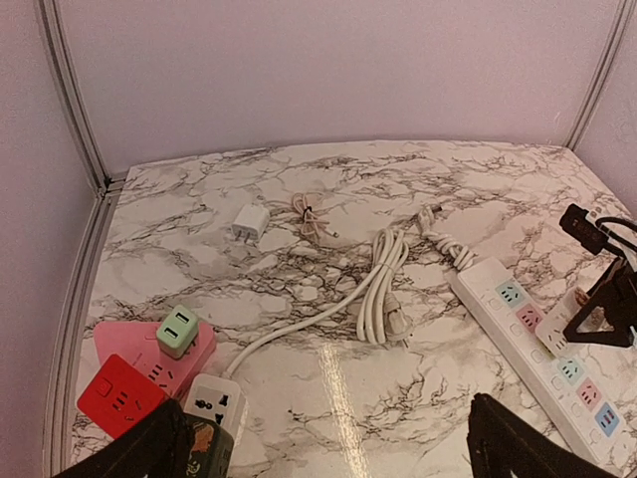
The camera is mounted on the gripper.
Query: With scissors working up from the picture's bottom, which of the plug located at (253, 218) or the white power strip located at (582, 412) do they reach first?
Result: the white power strip
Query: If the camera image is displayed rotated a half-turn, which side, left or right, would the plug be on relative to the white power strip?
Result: right
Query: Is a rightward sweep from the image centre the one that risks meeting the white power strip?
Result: yes
